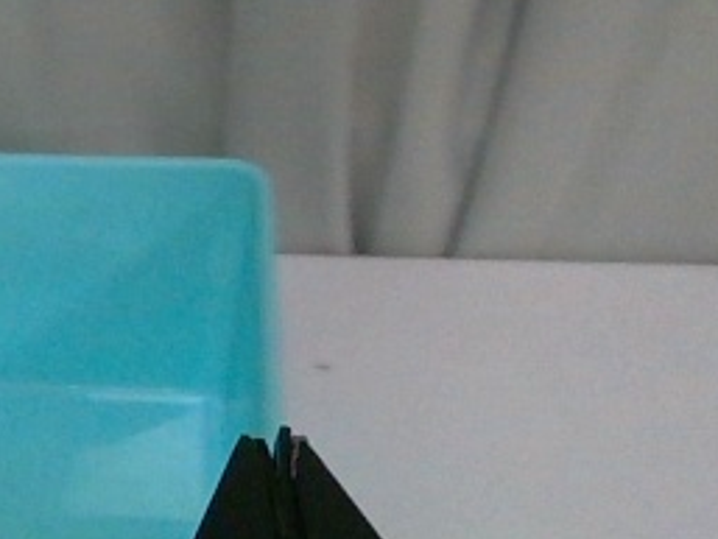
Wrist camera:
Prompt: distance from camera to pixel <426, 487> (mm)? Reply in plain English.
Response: Pixel <426, 487> lies at roughly 409 mm from the camera.

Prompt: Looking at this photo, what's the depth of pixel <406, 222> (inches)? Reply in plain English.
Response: Measured from the camera, pixel <406, 222> is 19.6 in away.

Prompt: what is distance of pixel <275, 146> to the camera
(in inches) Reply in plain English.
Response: The z-distance from the camera to pixel <275, 146> is 17.5 in.

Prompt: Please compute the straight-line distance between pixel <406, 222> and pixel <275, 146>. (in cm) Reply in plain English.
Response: The 3D distance between pixel <406, 222> and pixel <275, 146> comes to 7.9 cm.

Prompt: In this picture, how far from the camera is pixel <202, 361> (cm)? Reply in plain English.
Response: Pixel <202, 361> lies at roughly 40.5 cm from the camera.

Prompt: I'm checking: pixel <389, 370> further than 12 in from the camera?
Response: Yes

